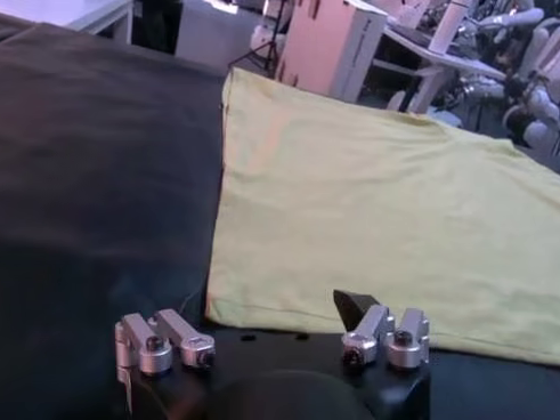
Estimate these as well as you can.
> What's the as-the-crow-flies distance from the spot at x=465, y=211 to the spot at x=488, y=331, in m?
Around 0.194 m
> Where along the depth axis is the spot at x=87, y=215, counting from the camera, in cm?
Around 26.6 cm
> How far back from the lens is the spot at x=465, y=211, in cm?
Around 45.3 cm
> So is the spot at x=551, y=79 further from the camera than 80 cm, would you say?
Yes
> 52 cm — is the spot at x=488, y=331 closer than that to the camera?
Yes
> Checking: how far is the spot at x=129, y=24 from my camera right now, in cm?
Around 105.1 cm
